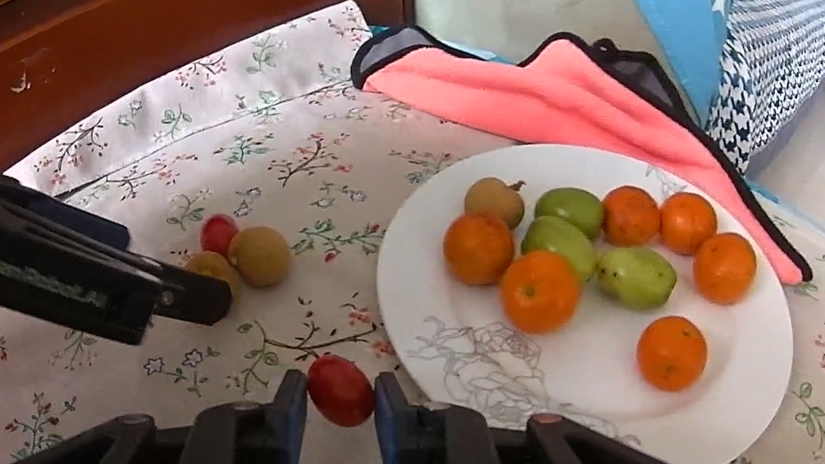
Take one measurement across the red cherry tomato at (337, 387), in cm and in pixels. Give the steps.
Physical span ≈ 2.1 cm
Endpoints: (313, 362), (367, 420)
Apparent span = √((367 − 313)² + (420 − 362)²) = 79 px
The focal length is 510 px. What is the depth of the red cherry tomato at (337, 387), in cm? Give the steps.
Depth = focal length × physical span ÷ apparent span = 510 × 2.1 ÷ 79 = 13.6 cm
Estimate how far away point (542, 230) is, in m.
0.21
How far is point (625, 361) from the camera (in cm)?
18.3
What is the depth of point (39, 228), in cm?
11.8
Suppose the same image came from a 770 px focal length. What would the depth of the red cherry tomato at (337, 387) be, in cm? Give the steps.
Depth = focal length × physical span ÷ apparent span = 770 × 2.1 ÷ 79 = 20.5 cm
